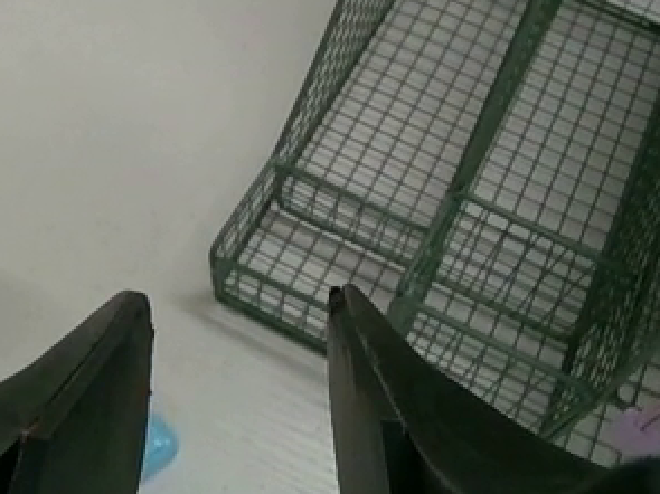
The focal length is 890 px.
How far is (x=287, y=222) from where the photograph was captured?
47.4 cm

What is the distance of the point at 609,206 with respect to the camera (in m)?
0.499

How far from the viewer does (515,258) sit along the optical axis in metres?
0.478

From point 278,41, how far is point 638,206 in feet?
0.749

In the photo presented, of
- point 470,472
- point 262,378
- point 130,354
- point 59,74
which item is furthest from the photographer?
point 59,74

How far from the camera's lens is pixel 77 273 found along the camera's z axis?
448mm

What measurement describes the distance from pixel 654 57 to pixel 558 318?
200 mm

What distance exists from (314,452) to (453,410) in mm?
335

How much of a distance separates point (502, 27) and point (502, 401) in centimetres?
24.2

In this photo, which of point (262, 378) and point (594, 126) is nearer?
point (262, 378)

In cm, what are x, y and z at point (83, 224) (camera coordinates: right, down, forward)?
(-13.1, -1.2, 46.2)

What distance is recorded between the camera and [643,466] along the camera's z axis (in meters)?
0.035

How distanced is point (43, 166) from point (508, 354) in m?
0.266

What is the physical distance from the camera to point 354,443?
102mm

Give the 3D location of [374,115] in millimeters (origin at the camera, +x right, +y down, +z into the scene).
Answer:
(26, -77, 512)

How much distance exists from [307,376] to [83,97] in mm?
210

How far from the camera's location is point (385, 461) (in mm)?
80

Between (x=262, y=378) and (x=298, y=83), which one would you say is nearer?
(x=262, y=378)

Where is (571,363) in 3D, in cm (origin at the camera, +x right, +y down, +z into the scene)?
(11.9, 5.7, 44.9)

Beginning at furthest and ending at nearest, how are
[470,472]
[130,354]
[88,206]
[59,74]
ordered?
[59,74] → [88,206] → [130,354] → [470,472]

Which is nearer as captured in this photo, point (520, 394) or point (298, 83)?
point (520, 394)

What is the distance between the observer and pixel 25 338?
42.9 centimetres

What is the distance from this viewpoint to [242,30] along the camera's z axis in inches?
21.17
